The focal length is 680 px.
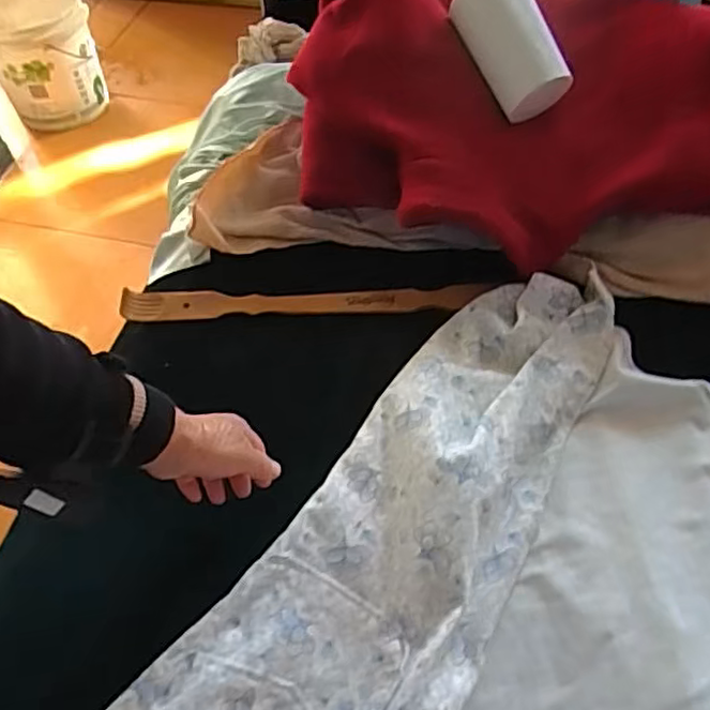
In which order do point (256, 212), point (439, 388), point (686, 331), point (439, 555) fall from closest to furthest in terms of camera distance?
point (439, 555) < point (439, 388) < point (686, 331) < point (256, 212)

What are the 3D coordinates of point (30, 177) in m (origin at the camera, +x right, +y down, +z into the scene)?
(-0.769, -0.421, 1.626)

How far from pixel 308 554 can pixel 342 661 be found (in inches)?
3.51

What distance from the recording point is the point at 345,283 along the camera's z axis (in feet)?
2.509

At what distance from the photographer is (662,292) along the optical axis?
0.747 m

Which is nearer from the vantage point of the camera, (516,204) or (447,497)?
(447,497)

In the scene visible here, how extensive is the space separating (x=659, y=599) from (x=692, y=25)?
592mm

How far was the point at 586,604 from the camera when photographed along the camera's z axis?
558 millimetres

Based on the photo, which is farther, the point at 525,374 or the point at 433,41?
the point at 433,41

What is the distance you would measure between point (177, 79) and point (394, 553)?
5.077 feet

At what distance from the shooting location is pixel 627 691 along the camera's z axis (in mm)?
520

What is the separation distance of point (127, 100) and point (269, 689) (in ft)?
5.217

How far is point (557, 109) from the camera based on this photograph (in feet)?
2.480

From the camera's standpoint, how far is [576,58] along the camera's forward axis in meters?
0.763

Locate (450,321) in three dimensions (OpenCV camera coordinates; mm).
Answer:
(104, -36, 731)

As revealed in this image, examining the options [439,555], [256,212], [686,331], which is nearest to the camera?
[439,555]

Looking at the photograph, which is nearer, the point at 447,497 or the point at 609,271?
the point at 447,497

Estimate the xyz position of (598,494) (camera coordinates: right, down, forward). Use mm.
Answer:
(223, 128, 615)

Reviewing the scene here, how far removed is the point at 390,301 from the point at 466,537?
0.294 metres

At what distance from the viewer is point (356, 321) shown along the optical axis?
2.436 feet

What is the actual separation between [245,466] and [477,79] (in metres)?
0.512

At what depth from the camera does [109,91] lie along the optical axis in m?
1.747

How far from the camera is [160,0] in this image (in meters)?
1.909
